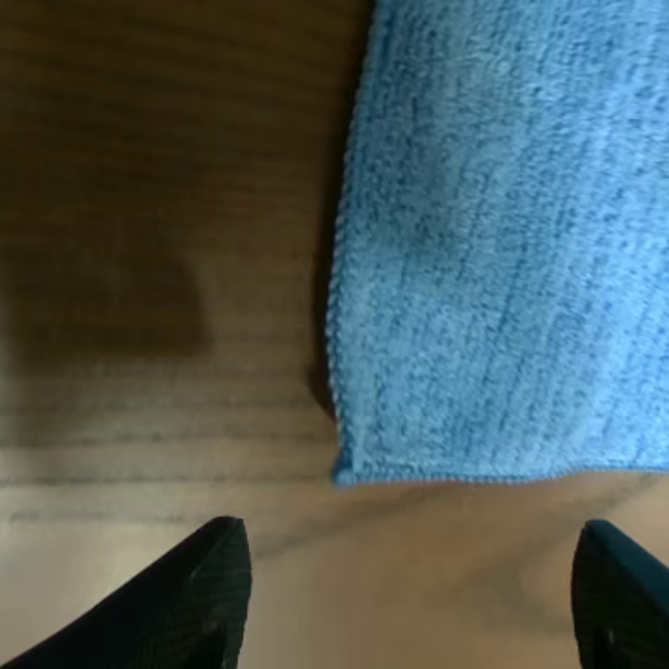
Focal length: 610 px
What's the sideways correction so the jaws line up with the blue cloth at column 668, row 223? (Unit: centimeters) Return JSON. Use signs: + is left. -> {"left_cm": -7.4}
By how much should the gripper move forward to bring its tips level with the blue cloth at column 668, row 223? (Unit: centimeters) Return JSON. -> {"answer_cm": 9.5}
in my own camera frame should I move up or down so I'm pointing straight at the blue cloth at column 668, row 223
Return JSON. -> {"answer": "up"}
